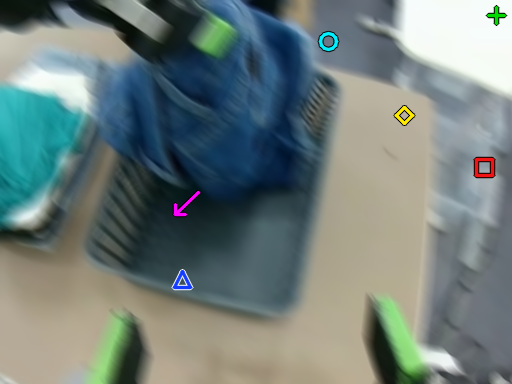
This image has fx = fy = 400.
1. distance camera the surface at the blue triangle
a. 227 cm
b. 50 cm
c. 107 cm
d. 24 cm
b
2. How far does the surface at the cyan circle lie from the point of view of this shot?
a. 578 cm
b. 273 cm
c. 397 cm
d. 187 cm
d
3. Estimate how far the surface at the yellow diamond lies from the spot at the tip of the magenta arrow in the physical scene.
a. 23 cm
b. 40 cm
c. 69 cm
b
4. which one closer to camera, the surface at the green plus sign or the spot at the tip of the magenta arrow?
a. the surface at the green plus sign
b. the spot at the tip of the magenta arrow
b
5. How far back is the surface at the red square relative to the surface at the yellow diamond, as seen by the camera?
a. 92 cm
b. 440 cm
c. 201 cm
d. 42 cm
a
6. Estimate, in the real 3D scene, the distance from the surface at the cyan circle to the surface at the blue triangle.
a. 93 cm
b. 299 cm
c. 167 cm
c
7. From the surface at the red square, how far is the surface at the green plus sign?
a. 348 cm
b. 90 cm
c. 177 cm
b
